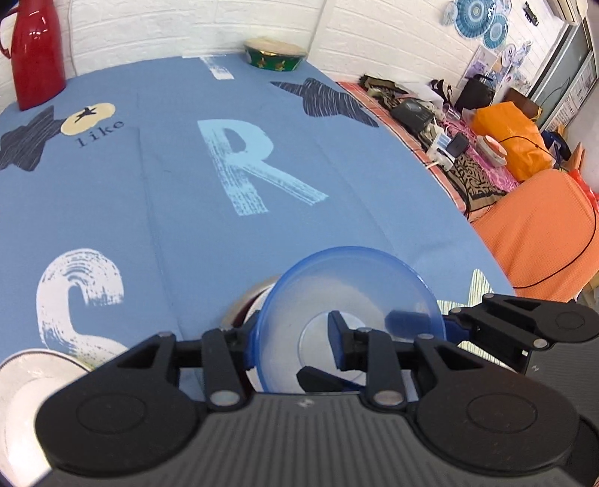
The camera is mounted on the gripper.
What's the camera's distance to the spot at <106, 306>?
Roughly 0.19 metres.
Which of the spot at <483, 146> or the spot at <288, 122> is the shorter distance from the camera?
The spot at <288, 122>.
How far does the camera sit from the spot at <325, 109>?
Roughly 0.49 metres.
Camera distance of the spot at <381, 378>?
Roughly 0.07 metres.
